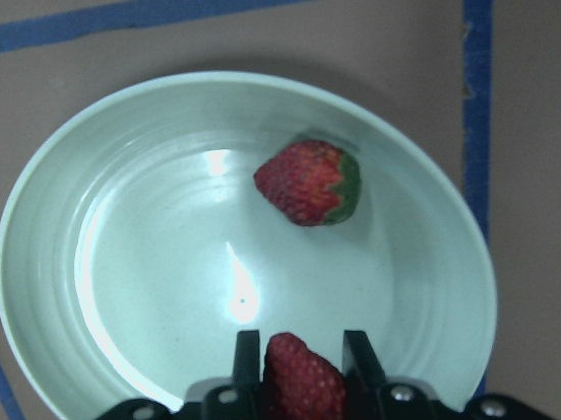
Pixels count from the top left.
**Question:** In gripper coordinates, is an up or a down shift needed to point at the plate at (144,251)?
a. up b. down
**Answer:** a. up

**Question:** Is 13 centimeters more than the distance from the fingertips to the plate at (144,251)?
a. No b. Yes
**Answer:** b. Yes

